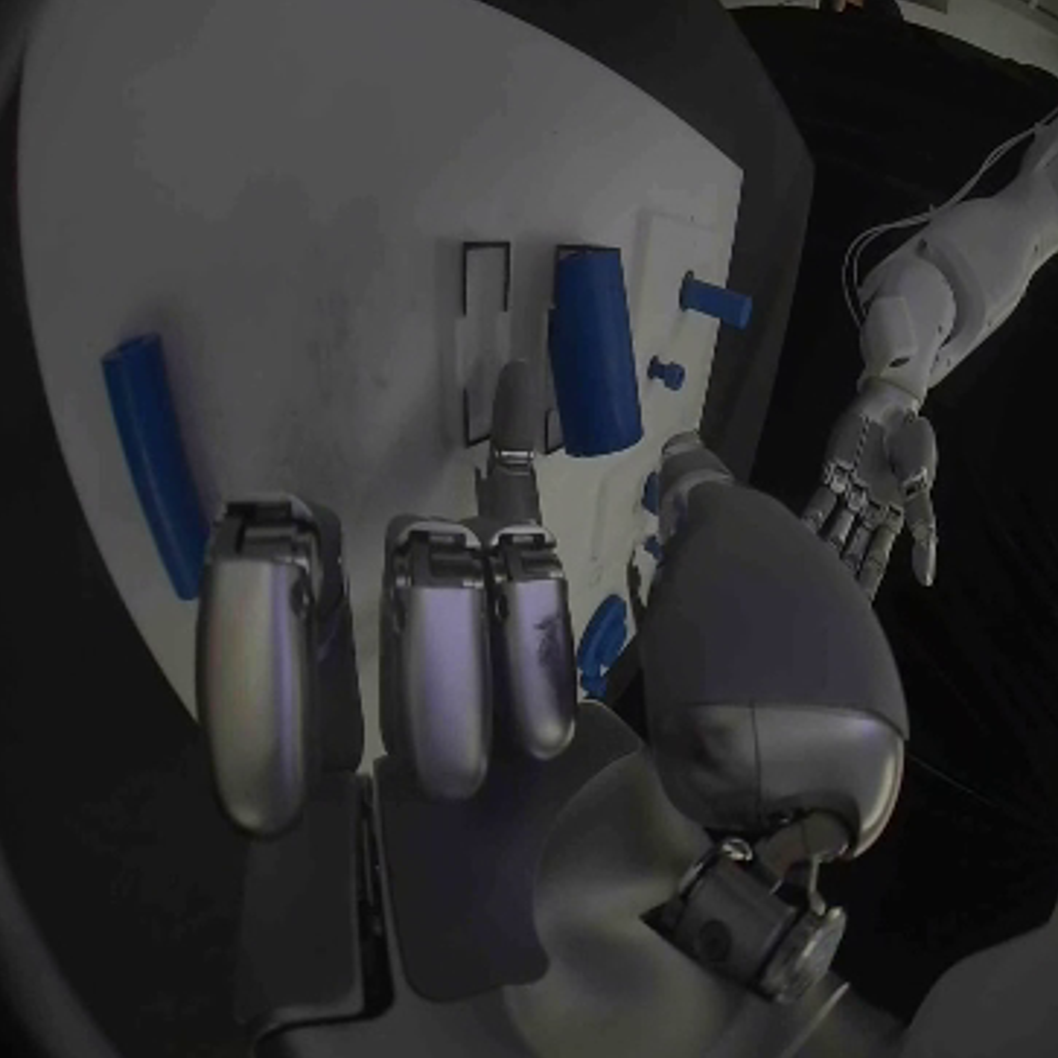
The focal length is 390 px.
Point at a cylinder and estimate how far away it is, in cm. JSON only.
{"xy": [593, 348], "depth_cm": 13.9}
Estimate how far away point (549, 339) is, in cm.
14.5
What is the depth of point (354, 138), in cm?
8.0
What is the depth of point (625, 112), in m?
0.152
